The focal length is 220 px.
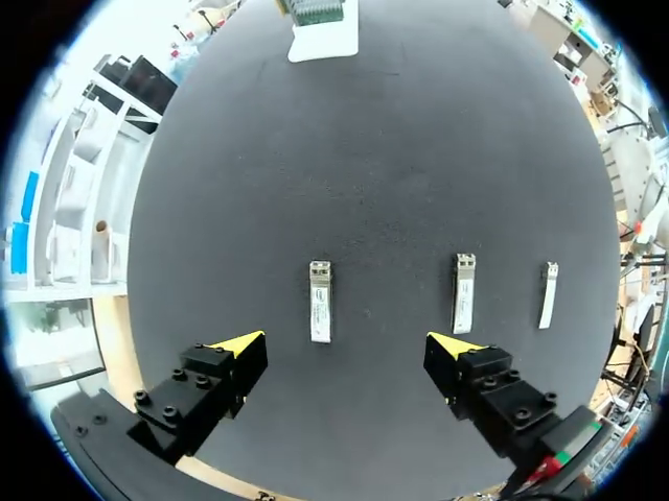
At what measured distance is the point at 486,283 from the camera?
138 mm

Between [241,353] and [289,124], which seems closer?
[241,353]

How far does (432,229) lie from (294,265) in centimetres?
10.2

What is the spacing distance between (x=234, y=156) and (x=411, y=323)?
0.205 meters

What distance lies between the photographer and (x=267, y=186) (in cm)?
16.3

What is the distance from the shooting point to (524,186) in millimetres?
139

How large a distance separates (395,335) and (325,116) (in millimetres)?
185

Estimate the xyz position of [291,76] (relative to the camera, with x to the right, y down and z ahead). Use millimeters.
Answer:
(-57, -191, 172)

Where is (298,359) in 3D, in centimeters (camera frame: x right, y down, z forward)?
(-3.5, 7.8, 14.9)

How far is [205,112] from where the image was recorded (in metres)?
0.182

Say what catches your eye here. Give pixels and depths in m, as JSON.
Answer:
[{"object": "optical module", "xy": [321, 302], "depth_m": 0.148}]

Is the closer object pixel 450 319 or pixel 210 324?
pixel 450 319

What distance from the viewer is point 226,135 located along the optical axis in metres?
0.174

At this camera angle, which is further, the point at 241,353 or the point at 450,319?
the point at 450,319

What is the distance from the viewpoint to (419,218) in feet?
0.485

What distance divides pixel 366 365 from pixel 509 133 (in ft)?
0.799

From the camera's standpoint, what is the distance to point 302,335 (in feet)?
0.494

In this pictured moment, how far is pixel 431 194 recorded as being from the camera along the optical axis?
148 millimetres
